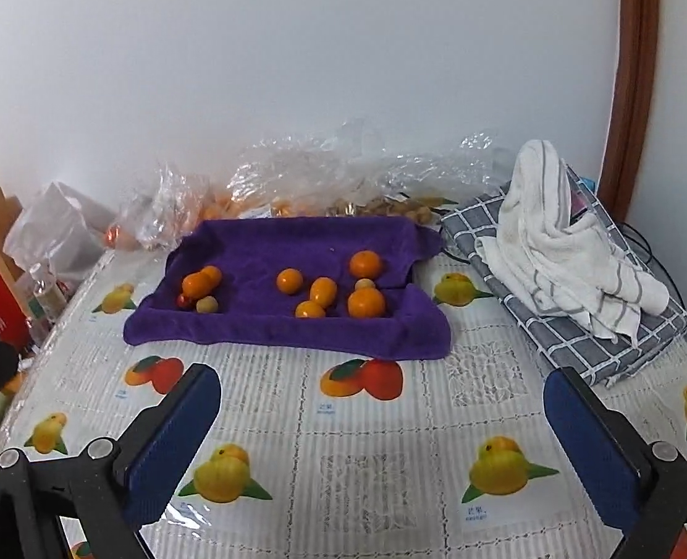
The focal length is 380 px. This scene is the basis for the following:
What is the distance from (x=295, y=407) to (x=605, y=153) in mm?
671

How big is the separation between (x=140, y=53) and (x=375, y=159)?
0.472m

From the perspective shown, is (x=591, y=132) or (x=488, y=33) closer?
(x=488, y=33)

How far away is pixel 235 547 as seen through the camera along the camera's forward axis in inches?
9.75

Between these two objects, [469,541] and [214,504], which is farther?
[214,504]

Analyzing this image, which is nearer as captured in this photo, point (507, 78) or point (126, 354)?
point (126, 354)

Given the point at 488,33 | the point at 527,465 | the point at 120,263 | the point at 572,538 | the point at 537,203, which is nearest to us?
the point at 572,538

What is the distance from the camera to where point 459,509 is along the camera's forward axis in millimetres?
257

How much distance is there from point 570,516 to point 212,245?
1.859ft

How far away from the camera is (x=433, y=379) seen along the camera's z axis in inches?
14.32

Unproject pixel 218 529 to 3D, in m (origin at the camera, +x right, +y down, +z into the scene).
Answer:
(-0.111, 0.211, 0.260)

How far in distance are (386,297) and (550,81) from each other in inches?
17.81

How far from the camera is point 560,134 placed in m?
0.553

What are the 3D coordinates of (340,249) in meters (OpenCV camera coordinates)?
(-0.005, -0.042, 0.539)

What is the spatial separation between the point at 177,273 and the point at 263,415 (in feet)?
0.824

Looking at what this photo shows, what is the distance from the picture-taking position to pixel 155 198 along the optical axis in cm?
57.8

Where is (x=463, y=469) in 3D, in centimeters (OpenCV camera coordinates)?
(9.9, 16.4, 28.6)

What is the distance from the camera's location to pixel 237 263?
0.538 metres

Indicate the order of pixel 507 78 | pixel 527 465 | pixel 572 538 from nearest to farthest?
1. pixel 572 538
2. pixel 527 465
3. pixel 507 78

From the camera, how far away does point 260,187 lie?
0.571 metres

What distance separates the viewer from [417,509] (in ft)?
0.864

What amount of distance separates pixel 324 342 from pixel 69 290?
595mm

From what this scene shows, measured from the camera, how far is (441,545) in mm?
235
